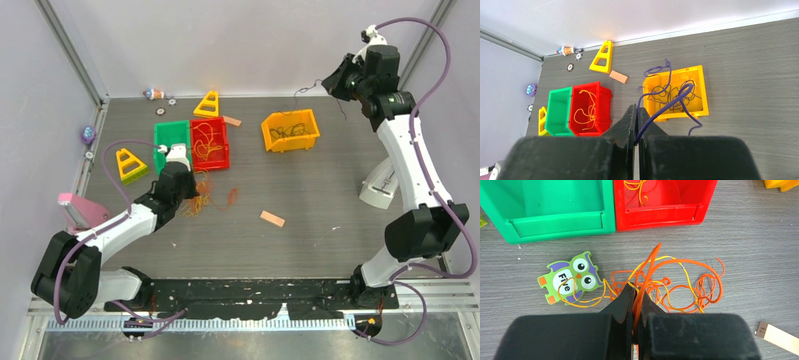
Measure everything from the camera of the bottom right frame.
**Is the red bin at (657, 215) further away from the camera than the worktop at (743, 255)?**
No.

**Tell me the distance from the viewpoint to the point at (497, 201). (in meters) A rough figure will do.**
0.15 m.

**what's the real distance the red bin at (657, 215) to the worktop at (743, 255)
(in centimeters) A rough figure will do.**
17 cm.

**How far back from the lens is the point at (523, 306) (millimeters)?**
200 mm.

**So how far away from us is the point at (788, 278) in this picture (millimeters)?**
279 mm.

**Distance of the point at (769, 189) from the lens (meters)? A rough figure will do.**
0.29 m.

